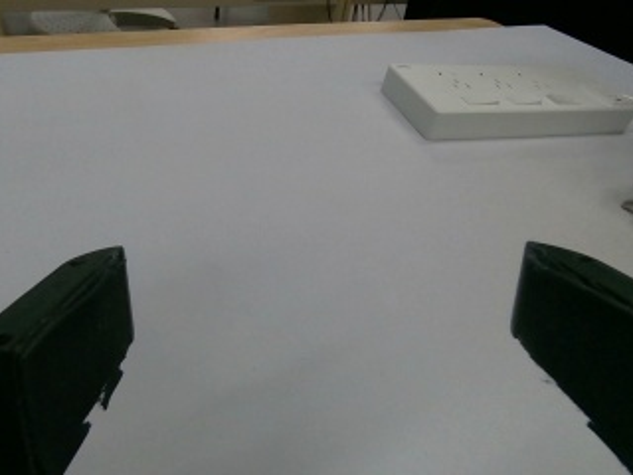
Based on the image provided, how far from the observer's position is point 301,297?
20.7cm

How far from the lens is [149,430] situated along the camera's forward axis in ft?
0.491

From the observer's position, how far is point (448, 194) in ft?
0.963

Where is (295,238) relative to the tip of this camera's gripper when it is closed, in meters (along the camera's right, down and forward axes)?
(-0.011, -0.007, 0.123)

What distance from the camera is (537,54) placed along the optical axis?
546mm

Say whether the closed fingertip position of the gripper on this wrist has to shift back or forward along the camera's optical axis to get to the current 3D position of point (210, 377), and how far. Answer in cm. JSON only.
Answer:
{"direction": "forward", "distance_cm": 5.5}

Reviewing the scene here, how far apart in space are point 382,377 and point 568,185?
0.770 feet

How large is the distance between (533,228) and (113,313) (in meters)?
0.270

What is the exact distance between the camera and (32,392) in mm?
55

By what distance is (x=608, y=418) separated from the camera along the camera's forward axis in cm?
7.5

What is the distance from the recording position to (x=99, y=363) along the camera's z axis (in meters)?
0.072

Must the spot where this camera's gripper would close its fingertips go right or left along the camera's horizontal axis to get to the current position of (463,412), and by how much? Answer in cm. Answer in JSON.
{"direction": "right", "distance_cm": 6.0}

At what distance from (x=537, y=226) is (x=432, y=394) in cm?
15.4

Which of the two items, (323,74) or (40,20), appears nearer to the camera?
(323,74)

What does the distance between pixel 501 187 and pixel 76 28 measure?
5.866ft

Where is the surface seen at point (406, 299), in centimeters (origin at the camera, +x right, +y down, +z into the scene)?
(4.4, 3.1, 21.8)

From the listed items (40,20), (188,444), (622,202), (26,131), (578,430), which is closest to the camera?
(188,444)

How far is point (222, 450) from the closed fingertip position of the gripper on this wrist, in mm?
84

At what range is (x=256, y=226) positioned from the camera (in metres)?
0.238

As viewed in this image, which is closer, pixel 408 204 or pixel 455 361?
pixel 455 361

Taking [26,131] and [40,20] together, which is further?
[40,20]

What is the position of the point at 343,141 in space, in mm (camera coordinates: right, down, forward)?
(19, -71, 320)

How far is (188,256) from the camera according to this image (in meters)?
0.213

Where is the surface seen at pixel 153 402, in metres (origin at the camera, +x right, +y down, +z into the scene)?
(-0.062, 0.063, 0.157)

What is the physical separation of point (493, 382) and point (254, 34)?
453 millimetres

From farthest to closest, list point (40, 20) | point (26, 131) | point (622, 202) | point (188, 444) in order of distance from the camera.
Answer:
point (40, 20) > point (622, 202) > point (26, 131) > point (188, 444)

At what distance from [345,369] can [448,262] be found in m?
0.095
